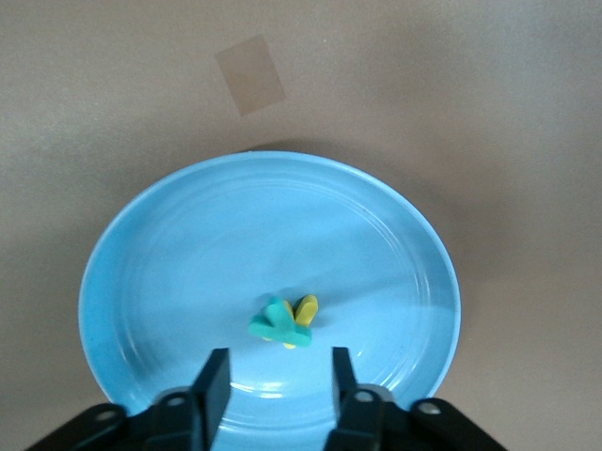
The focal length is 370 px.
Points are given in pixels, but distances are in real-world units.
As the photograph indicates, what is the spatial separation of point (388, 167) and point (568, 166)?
96mm

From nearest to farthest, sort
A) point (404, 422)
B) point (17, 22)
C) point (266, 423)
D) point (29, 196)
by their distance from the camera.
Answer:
1. point (404, 422)
2. point (17, 22)
3. point (29, 196)
4. point (266, 423)

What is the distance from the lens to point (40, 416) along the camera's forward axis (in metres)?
0.232

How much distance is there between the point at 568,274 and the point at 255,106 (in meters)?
0.202

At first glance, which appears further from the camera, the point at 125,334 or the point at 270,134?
the point at 125,334

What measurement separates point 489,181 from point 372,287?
8.4 centimetres

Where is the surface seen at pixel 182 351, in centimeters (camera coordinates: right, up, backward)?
(-7.1, -7.2, -21.3)

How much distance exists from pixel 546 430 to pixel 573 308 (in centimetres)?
10.1

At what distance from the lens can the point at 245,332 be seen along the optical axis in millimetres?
211

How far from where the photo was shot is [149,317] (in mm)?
202

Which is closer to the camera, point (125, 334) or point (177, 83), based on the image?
point (177, 83)

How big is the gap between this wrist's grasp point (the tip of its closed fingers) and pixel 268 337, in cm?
3.6

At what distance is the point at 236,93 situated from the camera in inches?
6.71

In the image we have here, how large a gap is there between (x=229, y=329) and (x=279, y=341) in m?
0.032

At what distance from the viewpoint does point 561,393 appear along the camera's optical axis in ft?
0.804

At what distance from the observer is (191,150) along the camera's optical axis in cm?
17.9

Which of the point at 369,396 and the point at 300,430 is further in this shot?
the point at 300,430

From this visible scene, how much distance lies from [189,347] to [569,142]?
0.235 metres

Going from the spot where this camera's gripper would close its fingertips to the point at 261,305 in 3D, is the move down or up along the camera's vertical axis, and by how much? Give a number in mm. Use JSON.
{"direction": "up", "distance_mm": 19}

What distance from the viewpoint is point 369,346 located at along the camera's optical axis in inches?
8.54

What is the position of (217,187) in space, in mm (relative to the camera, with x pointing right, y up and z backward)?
(-41, 20, -175)

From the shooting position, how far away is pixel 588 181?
0.193 meters

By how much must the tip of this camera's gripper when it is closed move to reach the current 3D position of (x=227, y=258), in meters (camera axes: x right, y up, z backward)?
(-0.031, 0.047, -0.031)

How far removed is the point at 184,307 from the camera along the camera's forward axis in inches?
8.02

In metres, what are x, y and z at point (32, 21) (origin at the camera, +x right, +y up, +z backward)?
(-0.117, 0.090, -0.157)

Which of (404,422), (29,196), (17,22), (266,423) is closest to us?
(404,422)

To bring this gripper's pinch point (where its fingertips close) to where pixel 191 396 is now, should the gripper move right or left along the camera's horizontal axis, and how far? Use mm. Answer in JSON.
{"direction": "left", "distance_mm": 27}
